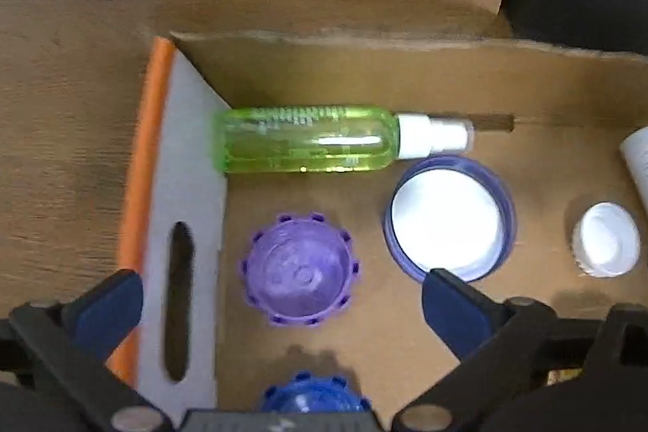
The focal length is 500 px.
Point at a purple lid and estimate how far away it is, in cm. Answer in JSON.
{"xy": [297, 275], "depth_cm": 21.7}
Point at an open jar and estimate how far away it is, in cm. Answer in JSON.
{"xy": [445, 219], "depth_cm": 24.0}
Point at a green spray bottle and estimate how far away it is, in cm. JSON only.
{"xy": [307, 140], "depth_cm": 24.1}
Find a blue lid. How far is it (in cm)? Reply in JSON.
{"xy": [315, 395], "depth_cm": 19.2}
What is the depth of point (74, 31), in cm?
31.1
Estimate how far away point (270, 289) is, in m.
0.21
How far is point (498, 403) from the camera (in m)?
0.06
